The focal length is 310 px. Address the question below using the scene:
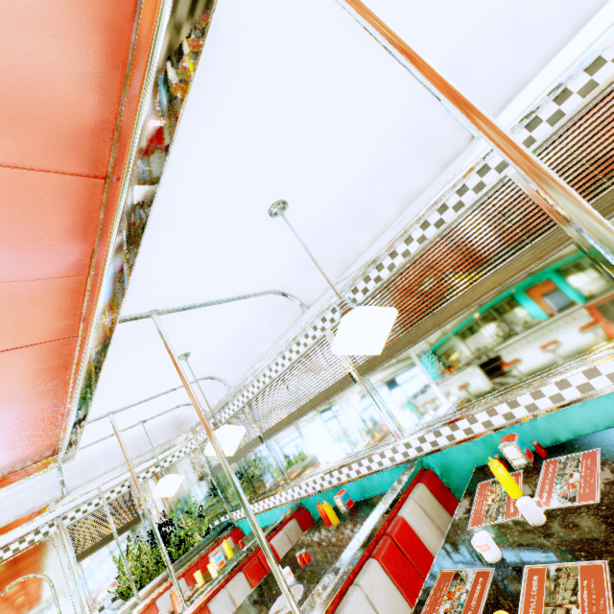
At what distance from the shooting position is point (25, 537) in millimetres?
4492

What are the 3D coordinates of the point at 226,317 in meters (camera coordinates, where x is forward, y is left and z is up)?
(2.98, 0.78, -0.10)

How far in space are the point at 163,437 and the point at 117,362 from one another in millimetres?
3324

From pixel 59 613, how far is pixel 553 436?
648cm

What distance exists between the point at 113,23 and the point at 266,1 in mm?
482

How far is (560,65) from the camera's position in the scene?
5.40 feet

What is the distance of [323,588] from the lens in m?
1.77

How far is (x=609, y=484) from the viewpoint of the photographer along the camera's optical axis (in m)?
1.48

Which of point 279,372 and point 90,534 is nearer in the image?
point 279,372

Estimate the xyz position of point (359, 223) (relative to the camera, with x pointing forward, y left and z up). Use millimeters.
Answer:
(2533, -431, 693)

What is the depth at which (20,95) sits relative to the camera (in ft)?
3.15

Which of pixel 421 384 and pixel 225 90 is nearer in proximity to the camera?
pixel 225 90

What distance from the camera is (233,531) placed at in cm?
511

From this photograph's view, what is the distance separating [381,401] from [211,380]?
2566 millimetres

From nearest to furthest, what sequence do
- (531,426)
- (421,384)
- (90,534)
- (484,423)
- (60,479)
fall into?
(531,426) → (484,423) → (421,384) → (60,479) → (90,534)

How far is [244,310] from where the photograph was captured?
3.08 meters

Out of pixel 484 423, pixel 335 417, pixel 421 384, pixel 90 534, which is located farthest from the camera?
pixel 90 534

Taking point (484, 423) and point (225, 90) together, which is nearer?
point (225, 90)

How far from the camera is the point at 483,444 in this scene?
2.37 meters

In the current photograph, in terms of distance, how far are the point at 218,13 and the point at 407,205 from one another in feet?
5.66

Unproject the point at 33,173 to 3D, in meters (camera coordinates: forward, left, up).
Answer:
(1.16, 1.03, 0.50)

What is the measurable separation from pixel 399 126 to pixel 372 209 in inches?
24.4

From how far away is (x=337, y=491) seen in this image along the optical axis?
138 inches
